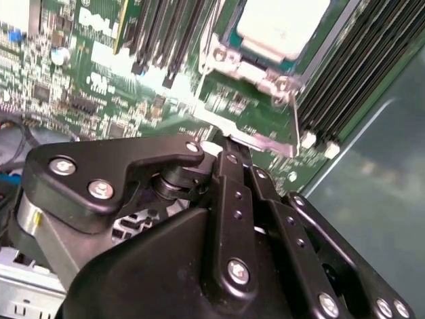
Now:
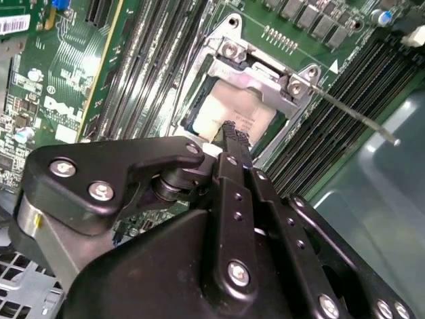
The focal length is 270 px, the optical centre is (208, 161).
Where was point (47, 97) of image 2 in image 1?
[81, 9]
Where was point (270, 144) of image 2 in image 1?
[318, 51]
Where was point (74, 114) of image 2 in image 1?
[110, 27]
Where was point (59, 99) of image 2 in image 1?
[95, 10]
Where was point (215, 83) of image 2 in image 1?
out of view
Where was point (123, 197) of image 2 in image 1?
on the gripper
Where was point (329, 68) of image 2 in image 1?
out of view
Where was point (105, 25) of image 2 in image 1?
out of view
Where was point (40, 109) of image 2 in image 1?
[75, 26]
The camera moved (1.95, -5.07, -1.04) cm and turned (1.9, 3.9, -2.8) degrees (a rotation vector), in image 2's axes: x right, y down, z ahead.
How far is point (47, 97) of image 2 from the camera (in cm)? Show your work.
Match in image 1: (81, 9)
Lens distortion: small
Corrected for the turn = (81, 9) rotated by (-1.9, -3.9, 2.8) degrees = (68, 9)
Parallax in y = 9 - 97 = -88 px
Pixels from centre = 9 - 161 = -152 px
Depth = (focal length * move down - pixels from centre * move ahead) / parallax = (270 * (-5.07) - (-152) * (-1.04)) / (-88) = (-1368.9 - 158.08) / (-88) = -1526.98 / (-88) = 17.4 cm
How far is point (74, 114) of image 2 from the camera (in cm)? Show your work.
Match in image 1: (110, 27)
Lens distortion: small
Corrected for the turn = (110, 27) rotated by (-1.9, -3.9, 2.8) degrees = (97, 30)
Parallax in y = 30 - 114 = -84 px
Pixels from centre = 30 - 161 = -131 px
Depth = (focal length * move down - pixels from centre * move ahead) / parallax = (270 * (-5.07) - (-131) * (-1.04)) / (-84) = (-1368.9 - 136.24) / (-84) = -1505.14 / (-84) = 17.9 cm
